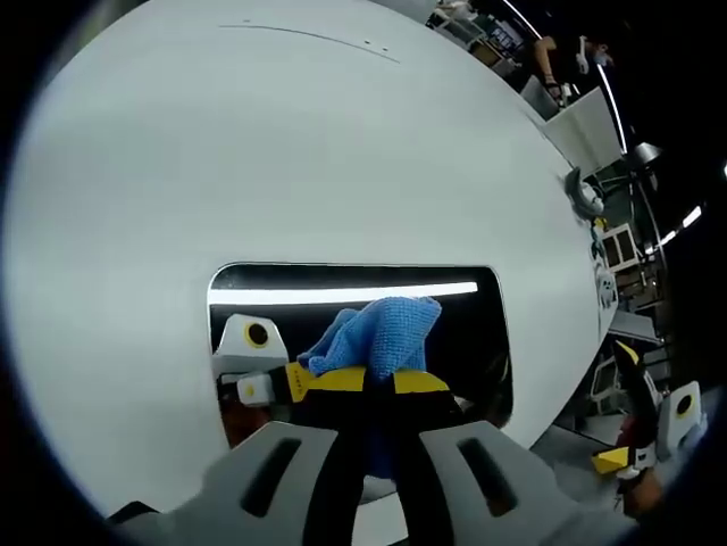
### What's the camera's distance to the spot at (353,181) in centimetres? Reply in plain English.
It's about 17.3 cm away.

### Give the 3D distance separating the spot at (353,181) and the spot at (215,121). (in centimetres) Reply in plain English.
My estimate is 12.8 cm.

### how far the spot at (460,129) from the spot at (362,306)
(in centimetres) Reply in plain English.
Around 30.2 cm.

### I need to know which is nearer the camera, the spot at (215,121) or the spot at (460,129). Reply in plain English.
Going with the spot at (215,121).

